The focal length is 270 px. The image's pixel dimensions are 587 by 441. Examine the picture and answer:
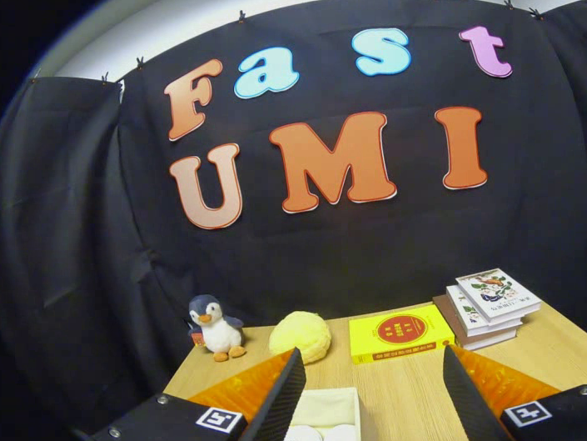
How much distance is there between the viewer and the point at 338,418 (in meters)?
0.338

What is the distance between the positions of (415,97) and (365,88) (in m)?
0.163

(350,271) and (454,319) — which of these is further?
(350,271)

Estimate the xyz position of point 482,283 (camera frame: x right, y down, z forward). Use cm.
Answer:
(51.4, 20.0, 60.5)

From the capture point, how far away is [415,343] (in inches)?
20.89

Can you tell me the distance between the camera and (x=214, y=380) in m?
0.606

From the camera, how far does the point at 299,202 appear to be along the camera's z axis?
2.860ft

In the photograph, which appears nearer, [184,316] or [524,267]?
[524,267]

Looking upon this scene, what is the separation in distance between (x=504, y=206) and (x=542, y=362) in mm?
597

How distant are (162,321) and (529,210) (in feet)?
4.986

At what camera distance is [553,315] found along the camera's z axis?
0.447 meters

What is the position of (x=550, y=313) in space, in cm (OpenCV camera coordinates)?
(69.4, 29.3, 46.2)

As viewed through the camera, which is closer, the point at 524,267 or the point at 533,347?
the point at 533,347

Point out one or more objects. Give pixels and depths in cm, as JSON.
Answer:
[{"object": "yellow book", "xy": [400, 333], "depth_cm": 59.3}, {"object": "books", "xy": [490, 307], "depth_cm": 48.8}, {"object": "table", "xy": [411, 422], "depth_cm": 33.4}, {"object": "plush penguin", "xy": [216, 328], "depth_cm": 72.7}, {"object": "cloth wall", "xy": [361, 255], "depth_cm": 85.5}]

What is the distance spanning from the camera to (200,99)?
909 mm

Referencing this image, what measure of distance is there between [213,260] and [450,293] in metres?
0.829

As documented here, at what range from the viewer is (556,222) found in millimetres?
646

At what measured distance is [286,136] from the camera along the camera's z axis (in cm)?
83.9
